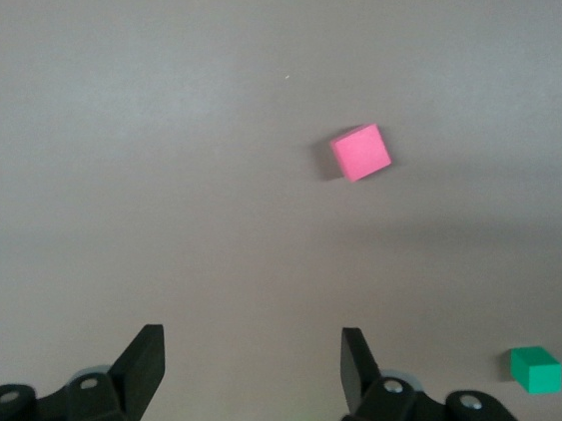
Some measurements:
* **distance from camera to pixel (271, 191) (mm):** 591
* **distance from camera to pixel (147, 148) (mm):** 579
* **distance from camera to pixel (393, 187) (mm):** 588
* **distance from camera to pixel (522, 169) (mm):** 581
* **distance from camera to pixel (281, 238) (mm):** 607
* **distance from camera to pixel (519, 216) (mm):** 597
